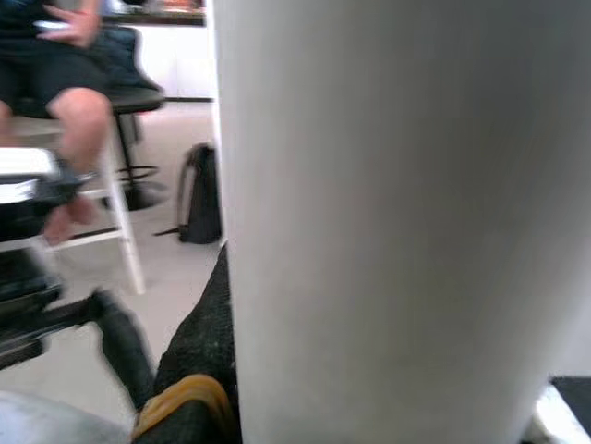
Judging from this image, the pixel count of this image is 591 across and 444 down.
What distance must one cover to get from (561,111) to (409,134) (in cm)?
1.9

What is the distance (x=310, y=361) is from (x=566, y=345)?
0.140 feet

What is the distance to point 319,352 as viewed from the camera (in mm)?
63

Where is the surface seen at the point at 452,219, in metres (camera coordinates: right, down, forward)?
(0.022, 0.001, 0.052)

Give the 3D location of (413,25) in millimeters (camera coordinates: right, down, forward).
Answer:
(16, -25, 49)

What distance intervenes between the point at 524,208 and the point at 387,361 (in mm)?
32

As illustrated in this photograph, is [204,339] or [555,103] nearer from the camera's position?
[555,103]

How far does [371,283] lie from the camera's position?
5.8cm

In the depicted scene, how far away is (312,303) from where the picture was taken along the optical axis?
2.39 inches

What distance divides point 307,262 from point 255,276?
1.1 cm

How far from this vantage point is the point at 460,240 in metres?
0.052

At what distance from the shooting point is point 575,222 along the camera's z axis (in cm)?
5.3

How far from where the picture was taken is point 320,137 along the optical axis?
0.054m

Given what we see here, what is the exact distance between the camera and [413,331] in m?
0.058

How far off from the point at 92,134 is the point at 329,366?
3.458 ft

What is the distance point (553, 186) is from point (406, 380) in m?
0.038

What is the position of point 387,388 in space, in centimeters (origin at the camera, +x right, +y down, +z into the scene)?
(1.6, 2.9, 6.4)

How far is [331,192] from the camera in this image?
2.19 inches

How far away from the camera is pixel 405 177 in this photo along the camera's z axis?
0.054 meters
